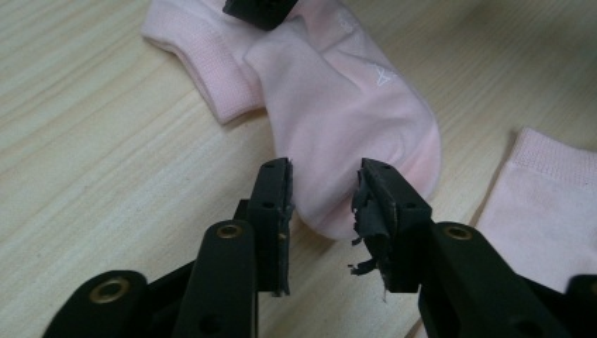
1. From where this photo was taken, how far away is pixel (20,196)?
0.118 metres
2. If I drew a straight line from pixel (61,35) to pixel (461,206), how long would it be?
0.196 metres
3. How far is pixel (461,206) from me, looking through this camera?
0.130 metres
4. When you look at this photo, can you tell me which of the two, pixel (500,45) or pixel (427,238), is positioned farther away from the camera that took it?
pixel (500,45)
